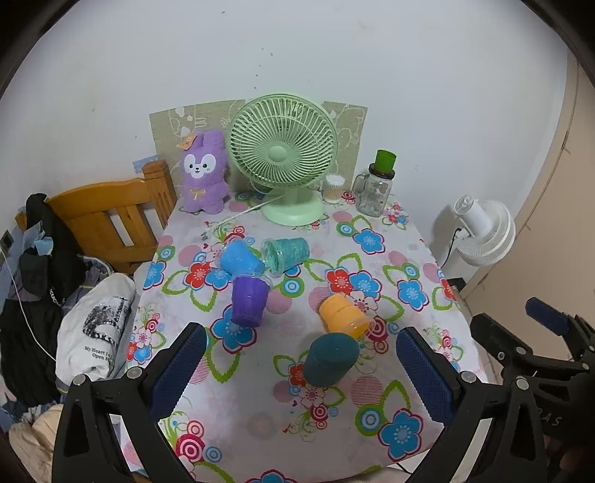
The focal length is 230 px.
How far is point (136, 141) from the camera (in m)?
0.470
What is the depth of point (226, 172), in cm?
61.7
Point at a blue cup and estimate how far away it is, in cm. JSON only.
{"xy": [240, 257], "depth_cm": 42.1}
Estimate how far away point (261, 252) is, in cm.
51.0
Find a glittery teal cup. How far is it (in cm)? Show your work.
Pixel: (285, 253)
Edge pixels: (277, 239), (292, 267)
Apparent size = sqrt((292 - 277)^2 + (267 - 239)^2) = 32 px
Real size: about 6.2 cm
Depth = focal length * real size / apparent size = 230 * 6.2 / 32 = 44.6 cm
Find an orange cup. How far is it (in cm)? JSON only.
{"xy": [344, 316], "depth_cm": 35.0}
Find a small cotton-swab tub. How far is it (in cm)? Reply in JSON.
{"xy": [333, 188], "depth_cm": 61.7}
